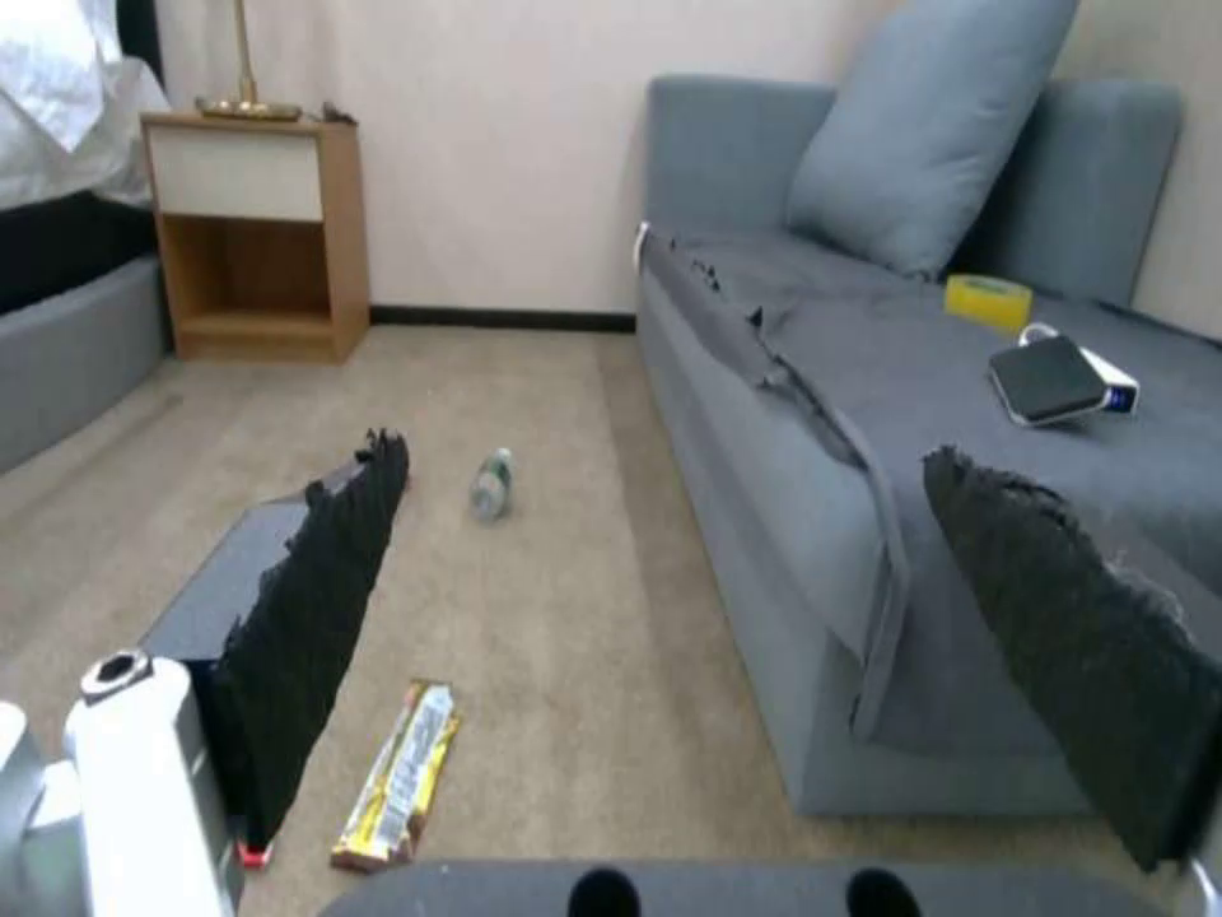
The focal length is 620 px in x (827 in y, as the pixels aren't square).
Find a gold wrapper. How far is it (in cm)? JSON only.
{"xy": [396, 773], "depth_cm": 63.6}
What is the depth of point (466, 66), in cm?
173.0
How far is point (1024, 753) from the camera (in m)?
0.543
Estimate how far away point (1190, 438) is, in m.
0.606
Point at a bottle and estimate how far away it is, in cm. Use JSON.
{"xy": [490, 483], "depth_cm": 105.2}
